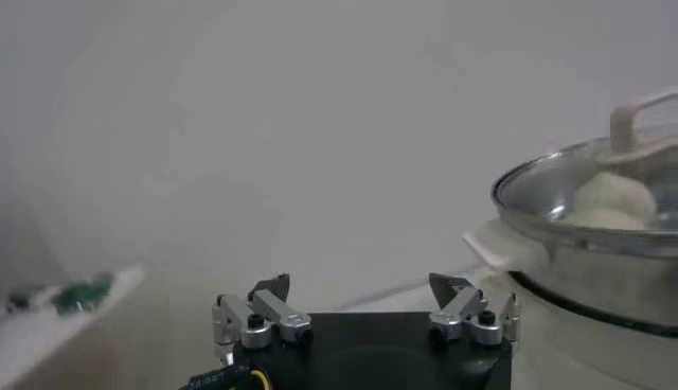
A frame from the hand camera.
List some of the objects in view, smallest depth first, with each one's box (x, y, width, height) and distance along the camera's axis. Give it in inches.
1. green object: [52, 273, 61, 42]; 17.9 in
2. green object: [7, 292, 23, 19]; 20.4 in

